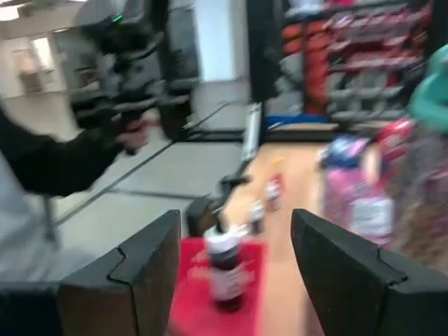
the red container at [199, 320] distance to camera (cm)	32.6
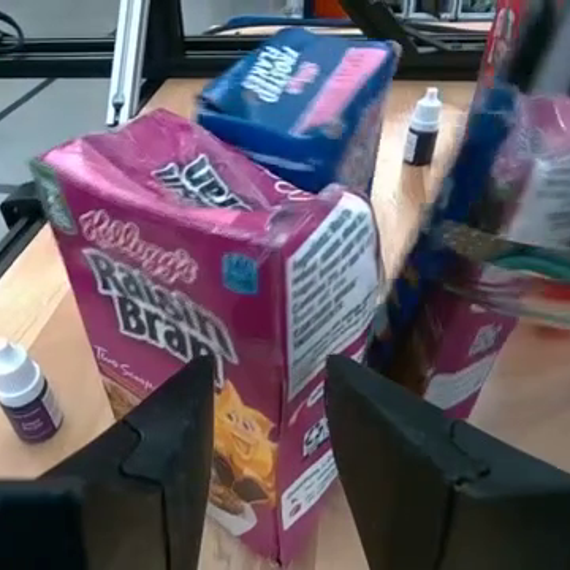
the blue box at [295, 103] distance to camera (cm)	13.8
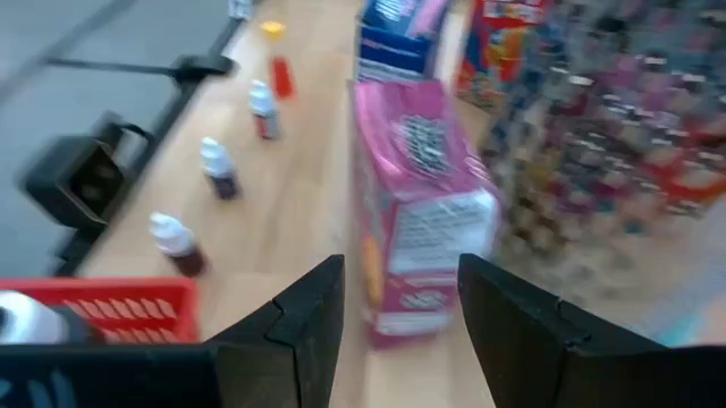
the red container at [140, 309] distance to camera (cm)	17.1
